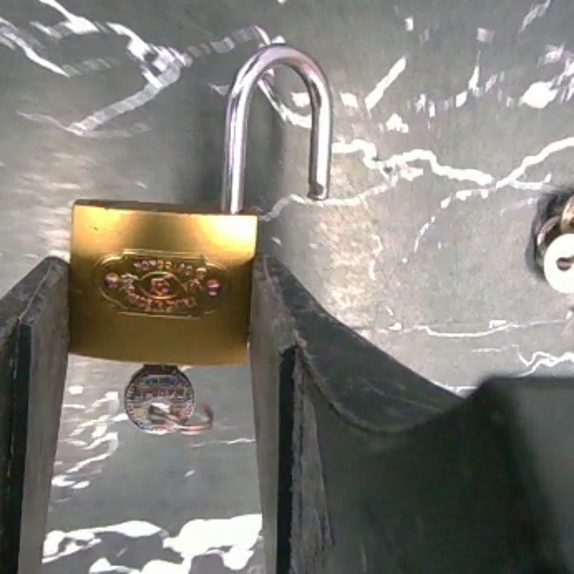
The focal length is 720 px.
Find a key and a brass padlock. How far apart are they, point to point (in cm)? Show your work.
Key: at (161, 397), depth ≈ 15.2 cm
Brass padlock: at (163, 281), depth ≈ 14.1 cm
Offset across the image ≈ 2.6 cm
Depth offset = 15.2 - 14.1 = 1.1 cm
Total distance = sqrt(offset across the image^2 + depth offset^2) = sqrt(2.6^2 + 1.1^2) = 2.8 cm
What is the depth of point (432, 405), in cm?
7.2
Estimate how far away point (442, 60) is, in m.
0.212
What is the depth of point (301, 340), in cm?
9.5
